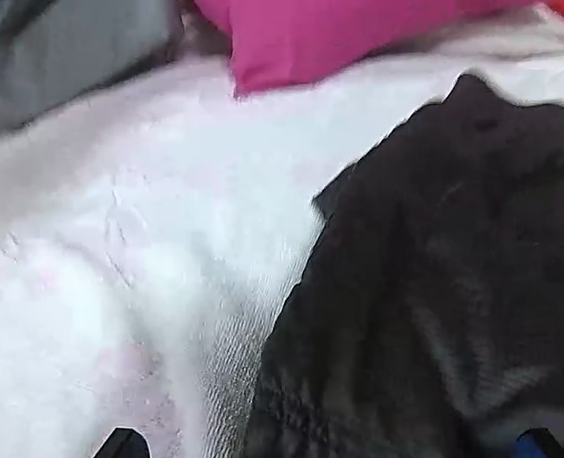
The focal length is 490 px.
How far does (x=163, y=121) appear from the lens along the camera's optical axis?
41.7 centimetres

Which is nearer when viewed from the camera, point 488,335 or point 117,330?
point 488,335

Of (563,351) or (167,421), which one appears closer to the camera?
(563,351)

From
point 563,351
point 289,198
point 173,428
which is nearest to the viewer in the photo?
point 563,351

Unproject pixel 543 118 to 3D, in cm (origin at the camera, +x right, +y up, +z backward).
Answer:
(17.5, 8.1, -29.3)

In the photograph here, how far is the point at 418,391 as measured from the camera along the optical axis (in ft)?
0.457

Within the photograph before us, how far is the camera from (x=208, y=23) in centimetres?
51.5

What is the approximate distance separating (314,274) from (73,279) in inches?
6.71

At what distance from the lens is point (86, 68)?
0.490 m

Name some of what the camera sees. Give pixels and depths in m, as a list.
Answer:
- white fleece blanket (51, 312): 0.262 m

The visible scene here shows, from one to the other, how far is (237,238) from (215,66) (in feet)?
0.951

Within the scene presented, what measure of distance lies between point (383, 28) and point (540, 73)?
0.169 m

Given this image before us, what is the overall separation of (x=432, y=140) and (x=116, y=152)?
0.259 meters

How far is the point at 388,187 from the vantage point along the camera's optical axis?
222 millimetres

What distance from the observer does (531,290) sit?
0.545 ft

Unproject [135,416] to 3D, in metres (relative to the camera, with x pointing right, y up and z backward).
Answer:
(-0.069, -0.084, -0.205)

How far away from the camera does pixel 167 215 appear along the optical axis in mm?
311

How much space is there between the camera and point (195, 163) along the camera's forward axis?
35.3 centimetres
